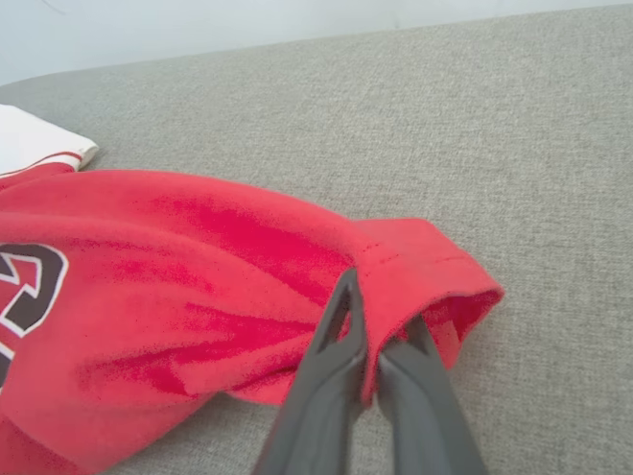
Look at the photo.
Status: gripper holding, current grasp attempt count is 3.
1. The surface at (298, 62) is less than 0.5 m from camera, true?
Yes.
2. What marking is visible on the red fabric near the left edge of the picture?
Black shape with white outline
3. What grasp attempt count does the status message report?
The status message reports a grasp attempt count of 3.
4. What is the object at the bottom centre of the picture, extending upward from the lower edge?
A dark gripper
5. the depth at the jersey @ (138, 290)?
About 0.158 m from the camera.
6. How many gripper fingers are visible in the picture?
There are two gripper fingers visible.
